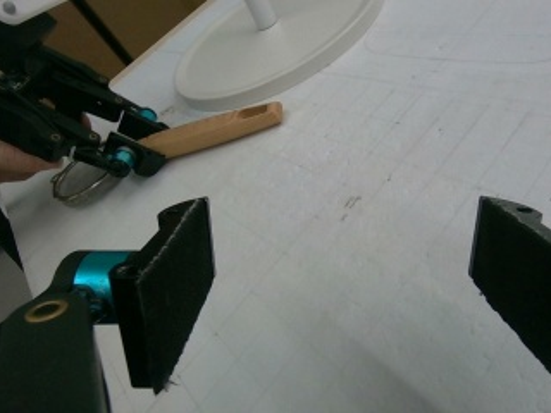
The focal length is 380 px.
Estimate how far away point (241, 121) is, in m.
0.255
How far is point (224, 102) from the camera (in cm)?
29.5
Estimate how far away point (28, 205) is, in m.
0.352
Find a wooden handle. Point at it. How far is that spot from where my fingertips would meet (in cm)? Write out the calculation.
Where the fingertips would meet: pixel (332, 227), depth ≈ 11.2 cm
Wooden handle: pixel (217, 129), depth ≈ 26.1 cm
Ahead = object depth - fingertip depth = 26.1 - 11.2 = 14.9 cm
Right of the fingertips ≈ -6.8 cm
Down from the fingertips ≈ -5.9 cm
Straight-line distance = sqrt(ahead^2 + right^2 + down^2) = sqrt(14.9^2 + (-6.8)^2 + (-5.9)^2) = 17.4 cm
